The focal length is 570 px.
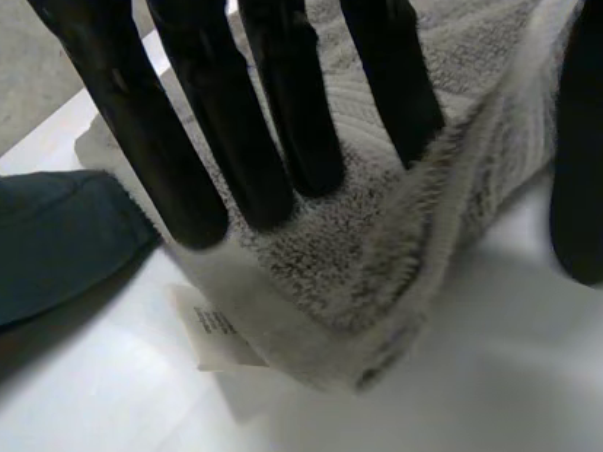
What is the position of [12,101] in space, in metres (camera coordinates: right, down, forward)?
(-0.290, -0.125, 0.617)

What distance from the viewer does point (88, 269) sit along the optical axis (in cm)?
23.3

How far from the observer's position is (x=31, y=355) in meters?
0.22

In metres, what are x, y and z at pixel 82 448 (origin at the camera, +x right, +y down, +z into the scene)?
(-0.066, 0.067, 0.176)

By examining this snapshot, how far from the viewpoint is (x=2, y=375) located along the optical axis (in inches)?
8.72

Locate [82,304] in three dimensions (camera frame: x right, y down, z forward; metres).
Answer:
(-0.086, 0.031, 0.234)

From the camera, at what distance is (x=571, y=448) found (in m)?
0.12

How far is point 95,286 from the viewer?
0.24 m

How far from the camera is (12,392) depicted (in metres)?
0.21

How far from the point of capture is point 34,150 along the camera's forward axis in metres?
0.56

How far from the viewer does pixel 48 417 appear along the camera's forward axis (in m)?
0.19

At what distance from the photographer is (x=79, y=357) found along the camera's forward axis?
0.21 meters
